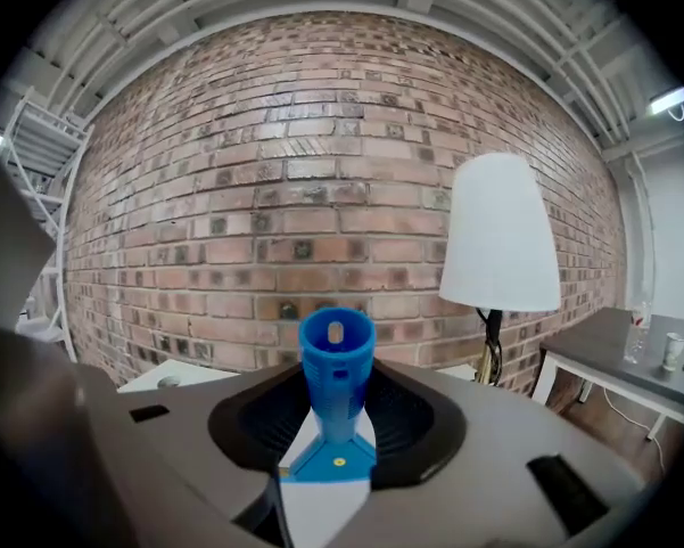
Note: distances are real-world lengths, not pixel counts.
The estimated distance from the spot at (458, 250) to the spot at (242, 362) is 47.0 centimetres.
The image puts the spot at (242, 362) at a depth of 34.5 centimetres.
The distance from the camera to the spot at (437, 365) is 36.7 centimetres.
In this image, the depth of the spot at (245, 333) is roughly 34.3 centimetres.
Of the spot at (337, 182) and the spot at (458, 250), the shallower in depth is the spot at (458, 250).
The distance of the spot at (324, 218) from the spot at (484, 259) is about 28.4 centimetres.
From the viewpoint of this photo, the spot at (324, 218) is 34.2 centimetres away.
The spot at (484, 259) has a depth from the camera of 15.1 centimetres.
